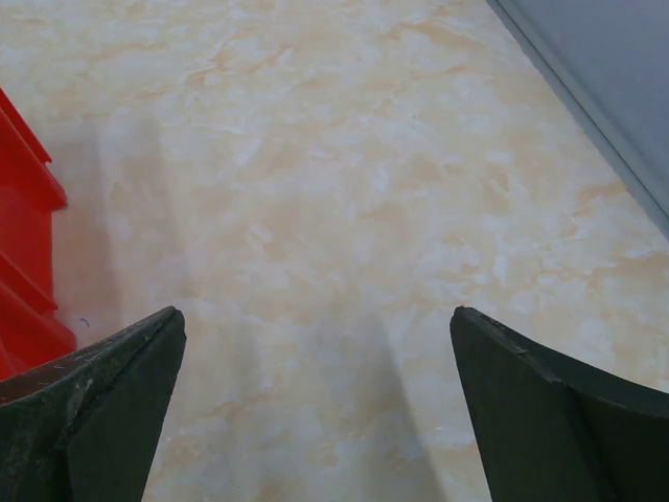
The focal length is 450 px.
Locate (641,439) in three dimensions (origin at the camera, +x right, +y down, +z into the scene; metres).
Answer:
(0.042, 0.026, 0.062)

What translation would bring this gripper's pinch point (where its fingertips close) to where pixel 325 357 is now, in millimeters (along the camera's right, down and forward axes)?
(0, 28, 61)

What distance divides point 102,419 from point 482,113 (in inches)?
11.18

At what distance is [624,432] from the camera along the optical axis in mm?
65

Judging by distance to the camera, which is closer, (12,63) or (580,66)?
(12,63)

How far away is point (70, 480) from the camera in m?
0.082

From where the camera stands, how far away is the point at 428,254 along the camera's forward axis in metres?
0.241

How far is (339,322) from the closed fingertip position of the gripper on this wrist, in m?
0.072

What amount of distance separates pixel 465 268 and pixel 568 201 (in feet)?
0.267

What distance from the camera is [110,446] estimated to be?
0.318 feet

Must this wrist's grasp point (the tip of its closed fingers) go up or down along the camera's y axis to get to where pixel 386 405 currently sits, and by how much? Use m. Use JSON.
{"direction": "down", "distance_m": 0.047}

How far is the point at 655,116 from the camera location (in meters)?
0.321

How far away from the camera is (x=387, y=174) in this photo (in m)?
0.270

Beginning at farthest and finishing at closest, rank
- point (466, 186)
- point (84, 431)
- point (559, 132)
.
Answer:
point (559, 132)
point (466, 186)
point (84, 431)

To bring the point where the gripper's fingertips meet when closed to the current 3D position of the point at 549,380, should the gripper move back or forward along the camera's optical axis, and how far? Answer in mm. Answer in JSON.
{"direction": "back", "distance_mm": 62}

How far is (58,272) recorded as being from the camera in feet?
0.758

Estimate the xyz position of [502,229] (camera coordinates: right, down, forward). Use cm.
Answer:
(9.3, -1.2, 25.1)

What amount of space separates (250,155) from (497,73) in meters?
0.187

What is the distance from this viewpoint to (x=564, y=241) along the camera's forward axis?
9.76 inches

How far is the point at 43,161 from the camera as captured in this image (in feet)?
0.766

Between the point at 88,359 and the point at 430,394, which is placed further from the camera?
the point at 430,394

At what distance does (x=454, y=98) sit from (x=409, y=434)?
0.221 m

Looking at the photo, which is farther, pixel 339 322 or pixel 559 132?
pixel 559 132

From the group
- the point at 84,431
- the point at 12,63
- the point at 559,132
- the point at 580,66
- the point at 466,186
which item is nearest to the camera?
the point at 84,431

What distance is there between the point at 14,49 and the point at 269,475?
1.135ft

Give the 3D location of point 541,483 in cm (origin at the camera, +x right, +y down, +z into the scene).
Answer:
(4.2, 4.7, 9.0)

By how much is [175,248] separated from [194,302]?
35 millimetres
